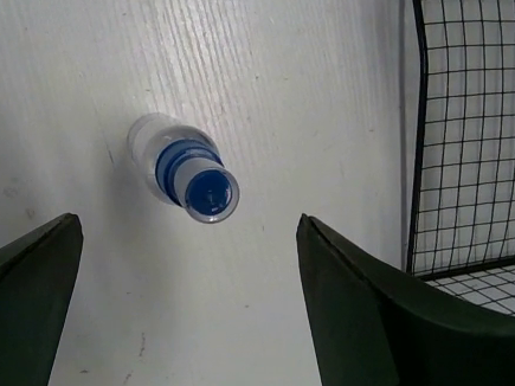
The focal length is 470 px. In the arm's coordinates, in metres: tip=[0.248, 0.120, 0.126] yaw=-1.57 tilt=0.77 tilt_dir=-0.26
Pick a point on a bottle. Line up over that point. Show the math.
Bottle: at (176, 159)
Going straight down, the gripper lands at: (172, 207)
Error right in the image ~ -0.002 m
Error up in the image ~ 0.021 m
Image right, in the arm's axes = (cos(yaw), sin(yaw)) = (cos(-1.57), sin(-1.57)) = (0.001, -1.000)
Image up, in the arm's axes = (-sin(yaw), cos(yaw)) = (1.000, 0.001)
Move = error right * image right + error up * image up = -0.002 * (0.001, -1.000) + 0.021 * (1.000, 0.001) = (0.021, 0.002) m
Goal = tip + move = (0.248, 0.120) + (0.021, 0.002) = (0.269, 0.122) m
Length of the move = sqrt(0.021**2 + 0.002**2) = 0.021 m
Lined up to begin with (within 0.02 m)? 0.021 >= 0.02, so no
